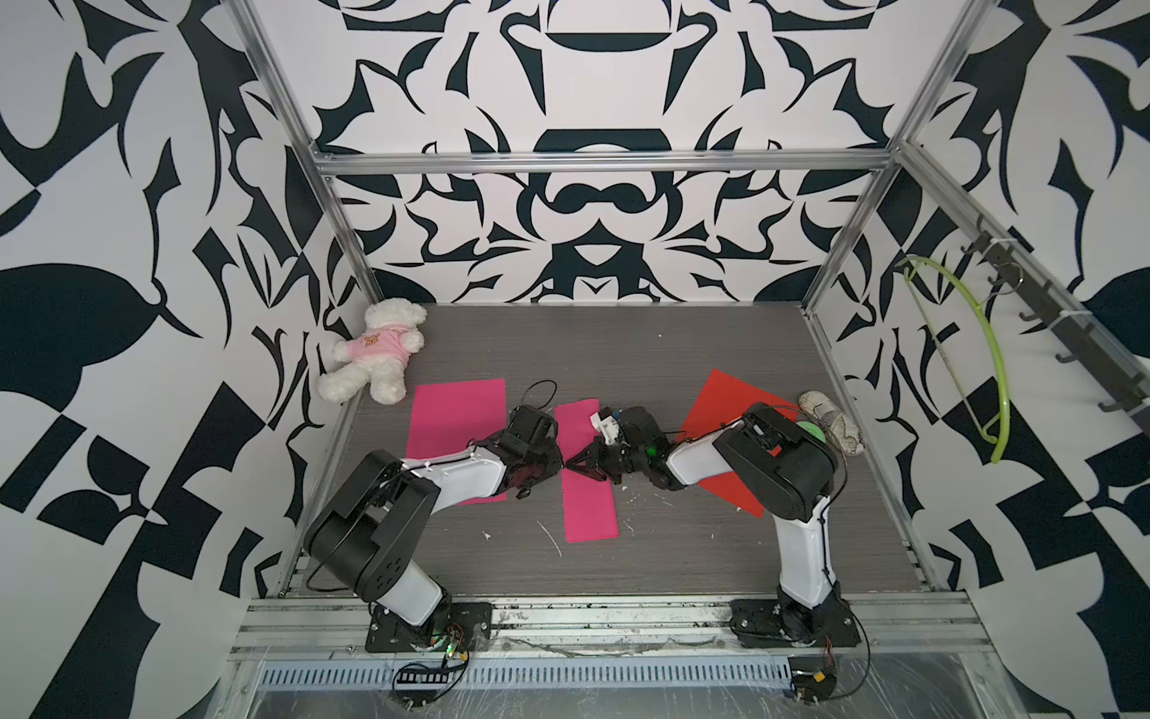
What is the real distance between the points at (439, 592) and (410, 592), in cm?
8.2
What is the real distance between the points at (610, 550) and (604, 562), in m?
0.023
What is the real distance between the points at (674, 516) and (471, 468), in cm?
46.5
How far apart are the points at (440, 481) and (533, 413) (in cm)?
25.1
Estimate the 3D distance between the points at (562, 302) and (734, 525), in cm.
70.4
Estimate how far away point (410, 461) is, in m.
0.519
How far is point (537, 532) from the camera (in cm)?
85.9
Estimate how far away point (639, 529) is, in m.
0.862
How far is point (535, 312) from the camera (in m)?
1.259
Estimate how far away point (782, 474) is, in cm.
53.6
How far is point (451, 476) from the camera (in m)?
0.546
